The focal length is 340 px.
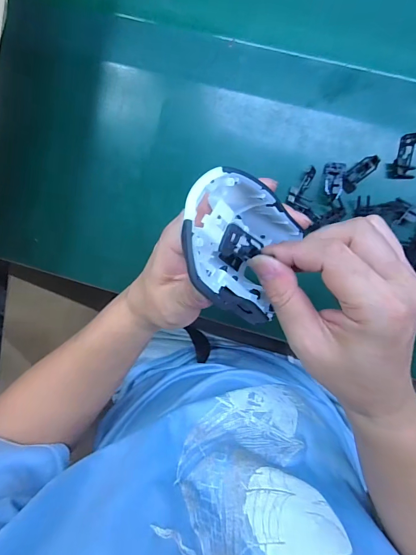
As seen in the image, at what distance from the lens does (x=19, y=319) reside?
0.518 metres

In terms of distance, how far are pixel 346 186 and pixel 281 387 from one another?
0.228m

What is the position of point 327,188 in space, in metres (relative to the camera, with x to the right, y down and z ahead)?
(0.124, -0.093, 0.352)

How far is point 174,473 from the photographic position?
0.284 metres

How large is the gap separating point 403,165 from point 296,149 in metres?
0.106

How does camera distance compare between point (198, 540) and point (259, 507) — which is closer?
point (198, 540)

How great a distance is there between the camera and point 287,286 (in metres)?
0.212

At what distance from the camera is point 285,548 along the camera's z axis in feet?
0.794

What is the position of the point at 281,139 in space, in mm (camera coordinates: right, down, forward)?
(80, -151, 363)

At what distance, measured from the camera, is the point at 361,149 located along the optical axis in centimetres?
35.9

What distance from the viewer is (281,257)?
21.2 centimetres

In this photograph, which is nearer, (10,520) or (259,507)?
(10,520)

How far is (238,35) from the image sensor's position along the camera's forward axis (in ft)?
1.171

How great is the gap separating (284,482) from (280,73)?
1.258ft

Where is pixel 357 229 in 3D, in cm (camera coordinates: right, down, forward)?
(8.6, -2.9, 19.9)

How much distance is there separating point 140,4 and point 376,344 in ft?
1.311

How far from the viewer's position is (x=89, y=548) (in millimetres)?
209

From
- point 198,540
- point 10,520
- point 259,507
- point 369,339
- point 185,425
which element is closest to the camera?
point 369,339

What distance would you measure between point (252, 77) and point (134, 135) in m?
0.144

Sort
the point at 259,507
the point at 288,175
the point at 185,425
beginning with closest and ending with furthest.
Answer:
the point at 259,507 → the point at 185,425 → the point at 288,175

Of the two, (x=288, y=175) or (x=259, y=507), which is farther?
(x=288, y=175)

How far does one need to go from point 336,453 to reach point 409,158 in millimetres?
303

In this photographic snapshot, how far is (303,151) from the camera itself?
36.4 centimetres
